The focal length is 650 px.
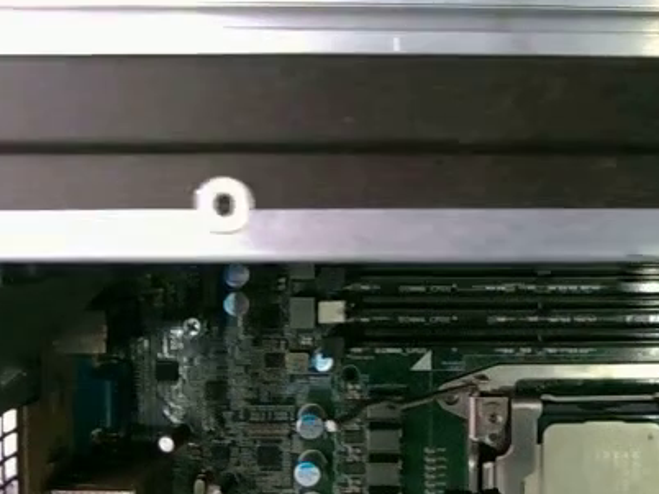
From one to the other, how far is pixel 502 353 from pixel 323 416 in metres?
0.060

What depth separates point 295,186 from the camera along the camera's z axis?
65mm

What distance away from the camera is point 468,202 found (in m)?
0.064

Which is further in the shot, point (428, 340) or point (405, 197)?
point (428, 340)

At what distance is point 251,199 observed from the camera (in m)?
0.066

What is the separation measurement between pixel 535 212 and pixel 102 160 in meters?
0.044

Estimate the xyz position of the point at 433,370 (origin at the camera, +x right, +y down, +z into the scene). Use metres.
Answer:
(0.034, 0.039, 0.208)

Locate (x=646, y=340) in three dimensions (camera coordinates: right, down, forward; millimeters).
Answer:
(102, 30, 199)

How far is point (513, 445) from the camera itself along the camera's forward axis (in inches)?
7.86

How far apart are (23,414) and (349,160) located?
15.5 centimetres

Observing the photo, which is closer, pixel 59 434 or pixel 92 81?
pixel 92 81

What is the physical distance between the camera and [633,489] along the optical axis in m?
0.197

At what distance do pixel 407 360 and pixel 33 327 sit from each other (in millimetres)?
109

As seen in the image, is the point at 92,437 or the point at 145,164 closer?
the point at 145,164

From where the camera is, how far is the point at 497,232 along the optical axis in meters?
0.064

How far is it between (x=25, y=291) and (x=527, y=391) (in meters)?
0.145

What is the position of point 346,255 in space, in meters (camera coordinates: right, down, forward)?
(0.002, 0.001, 0.066)

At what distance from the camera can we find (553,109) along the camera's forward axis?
0.061 metres

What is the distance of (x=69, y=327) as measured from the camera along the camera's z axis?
192mm

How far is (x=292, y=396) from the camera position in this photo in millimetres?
212
